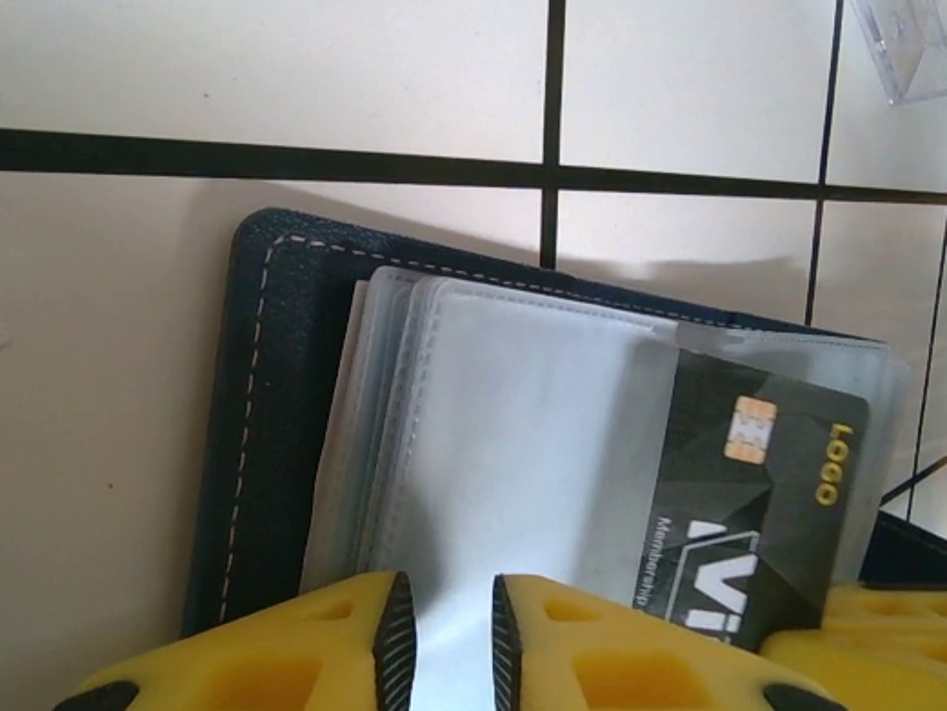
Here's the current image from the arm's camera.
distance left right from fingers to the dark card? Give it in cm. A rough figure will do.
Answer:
5 to the right
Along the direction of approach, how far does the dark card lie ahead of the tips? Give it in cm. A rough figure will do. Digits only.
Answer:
3
